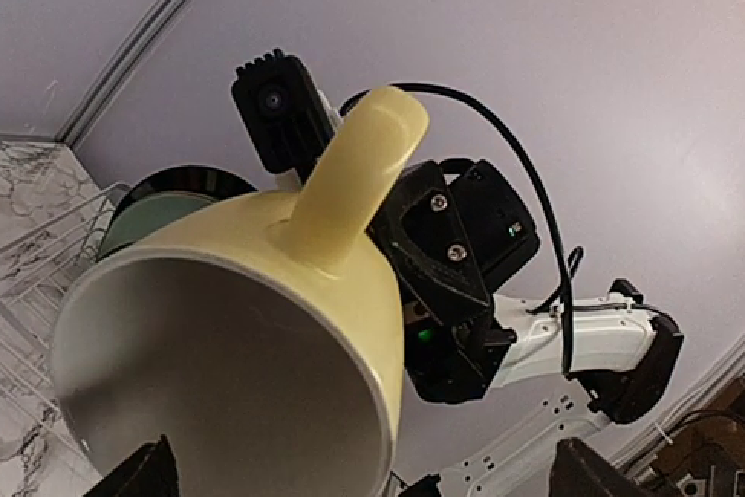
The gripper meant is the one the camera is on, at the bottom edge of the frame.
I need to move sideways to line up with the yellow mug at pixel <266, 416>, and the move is 26 mm to the left.
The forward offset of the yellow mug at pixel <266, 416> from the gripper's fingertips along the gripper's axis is 35 mm.
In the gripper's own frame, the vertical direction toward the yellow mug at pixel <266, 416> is down.
